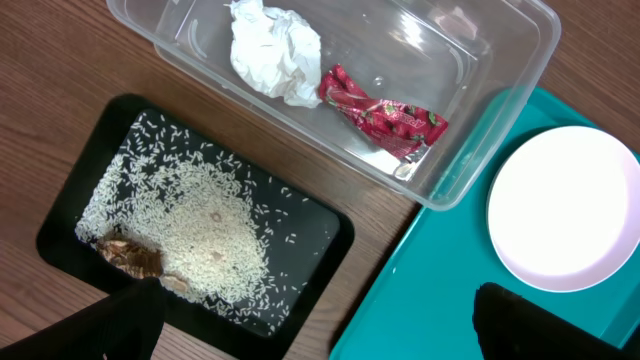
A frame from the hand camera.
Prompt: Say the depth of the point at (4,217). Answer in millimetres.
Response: ~342 mm

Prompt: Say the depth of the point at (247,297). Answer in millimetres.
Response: ~364 mm

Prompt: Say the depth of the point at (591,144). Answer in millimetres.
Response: ~361 mm

